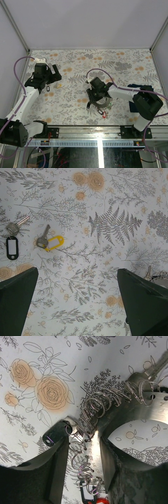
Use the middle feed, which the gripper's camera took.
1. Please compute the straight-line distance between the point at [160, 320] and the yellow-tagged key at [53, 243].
255 mm
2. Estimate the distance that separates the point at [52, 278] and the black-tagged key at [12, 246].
106 mm
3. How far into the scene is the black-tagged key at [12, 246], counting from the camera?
268 mm
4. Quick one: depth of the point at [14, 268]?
273 mm
